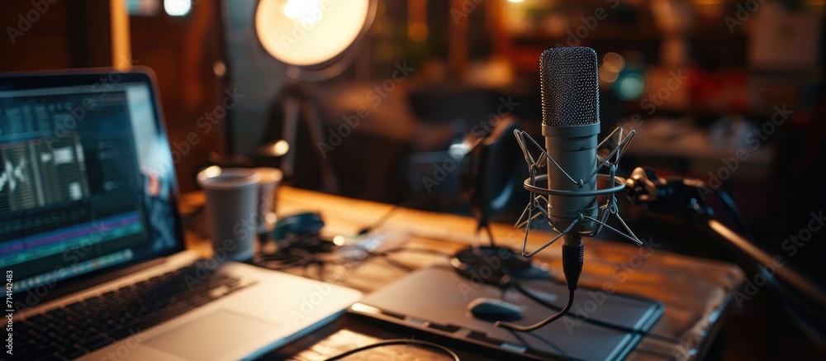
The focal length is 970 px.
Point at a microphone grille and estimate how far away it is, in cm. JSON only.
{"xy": [569, 87], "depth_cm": 87.2}
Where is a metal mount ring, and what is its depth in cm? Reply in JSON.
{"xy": [572, 193], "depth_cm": 85.2}
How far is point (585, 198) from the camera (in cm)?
88.0
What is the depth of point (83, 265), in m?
1.18
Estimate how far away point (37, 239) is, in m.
1.14
